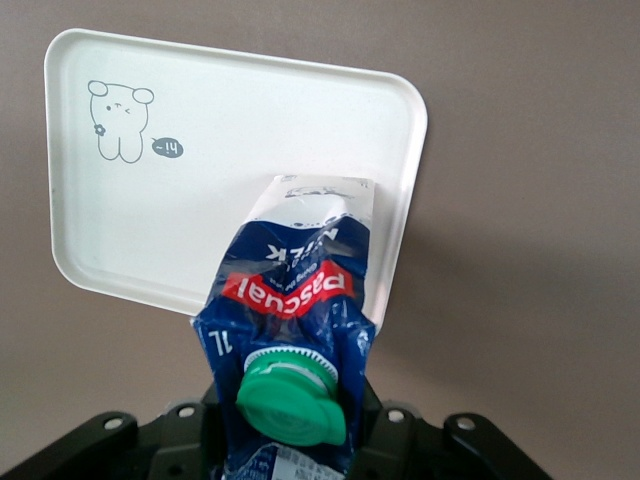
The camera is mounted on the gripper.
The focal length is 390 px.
Where along the depth axis is the point at (62, 258), counting from the camera in meters? 0.370m.
The point at (315, 375) to the point at (361, 85), how far in meters? 0.237m.
Find the distance between the point at (46, 415) and the camera. I need it in meters. 0.430m.
How far does the camera sit from the point at (578, 225) in meters? 0.282m.
The point at (361, 85) or the point at (315, 375): which one is farther away from the camera? The point at (361, 85).
Distance of the point at (570, 286) from the lens in meters? 0.293m.
Estimate depth: the point at (587, 411). I need it in meters. 0.314m.
